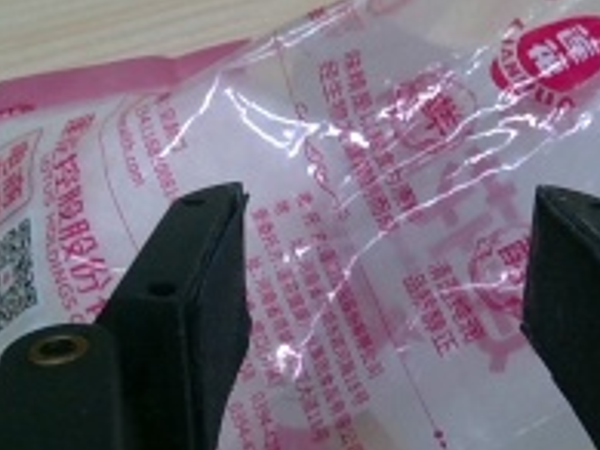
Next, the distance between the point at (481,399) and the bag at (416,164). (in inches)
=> 2.1 in
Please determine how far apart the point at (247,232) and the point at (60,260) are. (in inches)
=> 1.6 in
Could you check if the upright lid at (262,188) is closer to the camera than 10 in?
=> not in this picture
